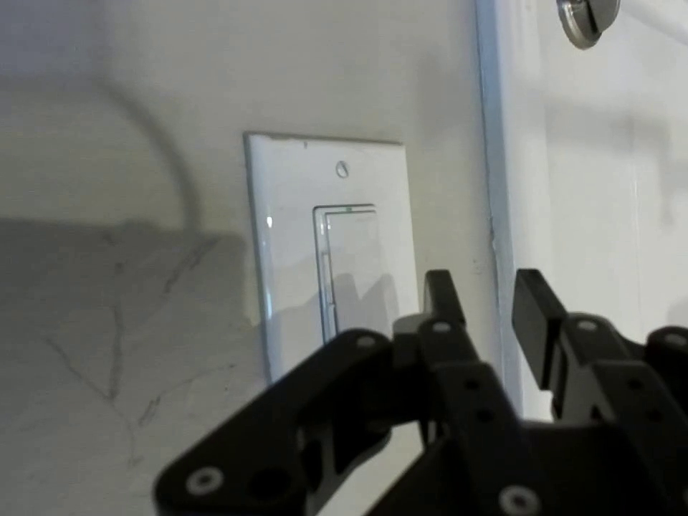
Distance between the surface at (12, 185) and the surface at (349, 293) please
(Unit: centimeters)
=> approx 12.0 centimeters
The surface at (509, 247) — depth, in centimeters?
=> I'd estimate 29.0 centimeters.
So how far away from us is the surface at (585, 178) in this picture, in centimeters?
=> Roughly 38.1 centimeters from the viewpoint.
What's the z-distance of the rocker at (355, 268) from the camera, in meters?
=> The depth is 0.225 meters.
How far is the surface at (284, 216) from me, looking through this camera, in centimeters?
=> The depth is 20.7 centimeters.
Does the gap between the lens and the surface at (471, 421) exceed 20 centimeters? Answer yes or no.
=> No
